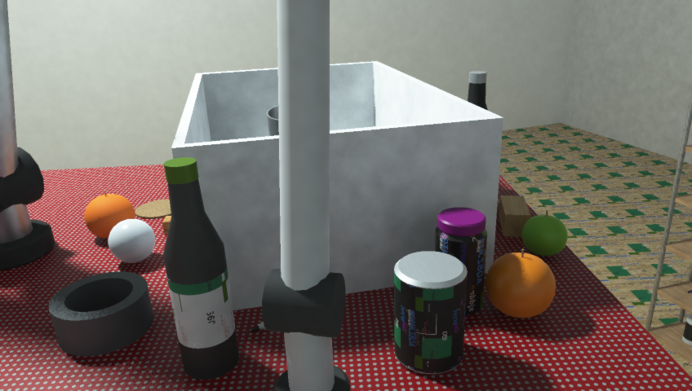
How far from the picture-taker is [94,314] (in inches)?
23.65

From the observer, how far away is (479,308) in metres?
0.652

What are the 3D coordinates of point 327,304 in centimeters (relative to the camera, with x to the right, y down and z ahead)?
(-1.5, 8.9, 43.8)

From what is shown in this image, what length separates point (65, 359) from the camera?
0.605m

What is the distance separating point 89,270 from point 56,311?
0.658 feet

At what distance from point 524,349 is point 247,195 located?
35.9 cm

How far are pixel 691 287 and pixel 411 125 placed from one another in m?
1.730

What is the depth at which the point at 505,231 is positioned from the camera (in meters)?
0.850

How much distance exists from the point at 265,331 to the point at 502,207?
1.474ft

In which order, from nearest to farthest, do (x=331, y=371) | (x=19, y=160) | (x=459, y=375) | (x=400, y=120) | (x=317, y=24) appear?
(x=317, y=24)
(x=331, y=371)
(x=459, y=375)
(x=19, y=160)
(x=400, y=120)

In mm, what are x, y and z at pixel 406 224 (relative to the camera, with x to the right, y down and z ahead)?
(79, 38, 694)

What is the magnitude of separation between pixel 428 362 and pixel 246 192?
0.280 m

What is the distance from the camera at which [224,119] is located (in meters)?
1.180

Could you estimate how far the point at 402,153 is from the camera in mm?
658

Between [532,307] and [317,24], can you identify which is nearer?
[317,24]

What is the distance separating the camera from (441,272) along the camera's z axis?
1.757ft

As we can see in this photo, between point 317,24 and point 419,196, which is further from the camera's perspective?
point 419,196

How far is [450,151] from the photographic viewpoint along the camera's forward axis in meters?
0.671

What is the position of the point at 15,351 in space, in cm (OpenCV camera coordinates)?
(-38.3, 18.1, 62.2)

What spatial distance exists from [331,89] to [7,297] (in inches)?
29.26

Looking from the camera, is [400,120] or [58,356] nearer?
[58,356]

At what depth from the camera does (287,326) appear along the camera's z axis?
451 mm

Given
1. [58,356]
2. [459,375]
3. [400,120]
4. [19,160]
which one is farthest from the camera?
[400,120]
